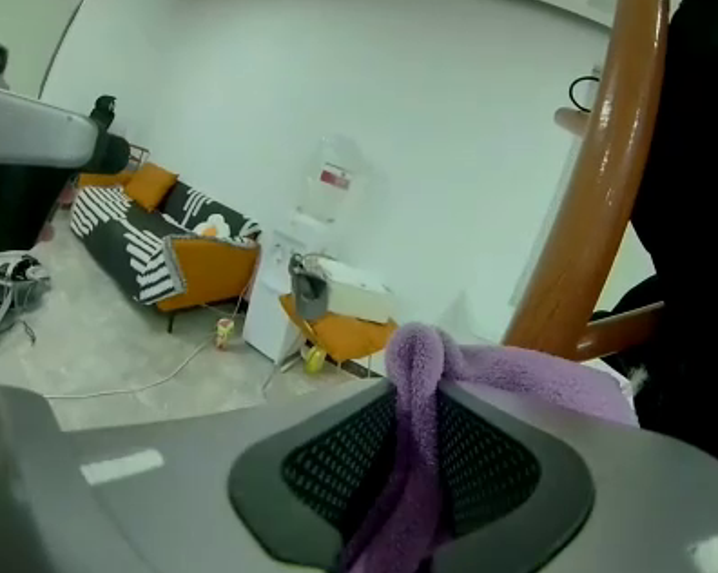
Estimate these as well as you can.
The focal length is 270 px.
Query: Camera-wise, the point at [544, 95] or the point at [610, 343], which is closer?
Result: The point at [610, 343]
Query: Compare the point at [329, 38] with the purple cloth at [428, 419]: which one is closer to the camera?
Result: The purple cloth at [428, 419]
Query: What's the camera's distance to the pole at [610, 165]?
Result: Roughly 0.07m
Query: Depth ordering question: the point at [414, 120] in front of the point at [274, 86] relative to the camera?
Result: Yes
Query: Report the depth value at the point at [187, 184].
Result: Roughly 2.05m
